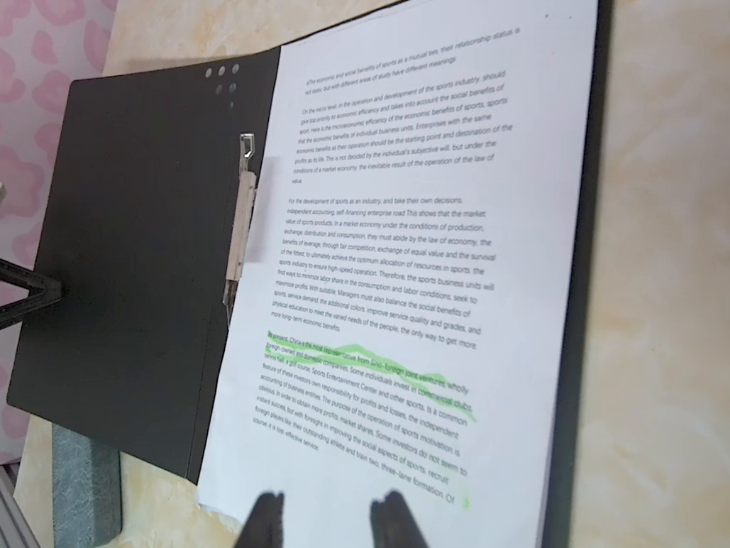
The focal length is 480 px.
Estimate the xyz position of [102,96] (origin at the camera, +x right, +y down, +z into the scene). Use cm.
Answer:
(-26.4, -16.7, 44.9)

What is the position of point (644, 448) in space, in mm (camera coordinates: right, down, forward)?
(100, 59, 186)

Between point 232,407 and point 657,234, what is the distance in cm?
26.3

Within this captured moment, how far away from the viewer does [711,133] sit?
183 millimetres

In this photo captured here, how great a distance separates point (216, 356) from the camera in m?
0.342

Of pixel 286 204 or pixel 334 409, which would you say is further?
pixel 286 204

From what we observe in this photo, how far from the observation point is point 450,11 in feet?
0.839

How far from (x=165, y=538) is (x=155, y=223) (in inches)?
9.09

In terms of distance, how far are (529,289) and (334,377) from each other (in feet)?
0.386

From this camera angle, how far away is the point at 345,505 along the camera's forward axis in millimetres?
259

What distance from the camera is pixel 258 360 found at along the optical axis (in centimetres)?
31.6

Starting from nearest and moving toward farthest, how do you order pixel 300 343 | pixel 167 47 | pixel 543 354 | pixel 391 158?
pixel 543 354 < pixel 391 158 < pixel 300 343 < pixel 167 47

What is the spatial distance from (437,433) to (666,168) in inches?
5.55

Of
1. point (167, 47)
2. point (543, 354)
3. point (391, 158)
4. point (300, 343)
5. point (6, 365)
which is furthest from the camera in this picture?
point (6, 365)

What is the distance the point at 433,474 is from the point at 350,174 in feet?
0.518

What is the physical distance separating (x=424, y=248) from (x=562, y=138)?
7.9 centimetres

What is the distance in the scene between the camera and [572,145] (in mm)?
210

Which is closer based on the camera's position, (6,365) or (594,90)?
(594,90)

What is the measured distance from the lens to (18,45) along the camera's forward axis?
0.554 m

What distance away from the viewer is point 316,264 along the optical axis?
0.293m

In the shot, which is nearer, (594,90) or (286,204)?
(594,90)

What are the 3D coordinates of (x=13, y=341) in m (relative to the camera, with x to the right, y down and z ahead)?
(-0.474, 0.084, 0.607)

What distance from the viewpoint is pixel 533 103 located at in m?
0.222
